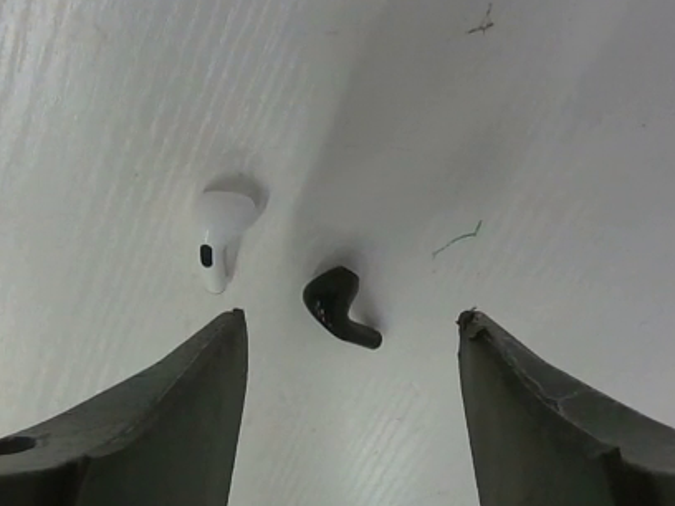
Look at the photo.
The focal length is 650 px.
Question: What's farther from the viewpoint: the surface at [421, 20] or the surface at [222, 295]? Answer in a sentence.
Answer: The surface at [222, 295] is the farther one.

Question: What is the distance between the black earbud at [343, 308] and the white earbud at [220, 232], measured point to point? Roughly is fine. Tell me briefly.
Answer: About 41 mm apart.

Question: The white earbud at [220, 232] — depth? Roughly is fine. Tell me briefly.
Answer: 165 mm, roughly.

Question: How much distance lies between the surface at [594, 181] and the surface at [421, 20], point to point? Roughly is fine. Tell me briefly.
Answer: ~67 mm

Question: For the surface at [95, 68] and the surface at [669, 222], which is farther from the camera? Answer in a sentence.
Answer: The surface at [669, 222], it's more distant.

Question: Estimate the distance from the camera to the black earbud at [343, 308]. Roughly is fine. Tell me briefly.
Answer: Maybe 182 mm.

Question: Give the 3D distance separating the surface at [95, 68] and the surface at [248, 301]. Roughly is fine. Tell me briefly.
Answer: Just about 76 mm.

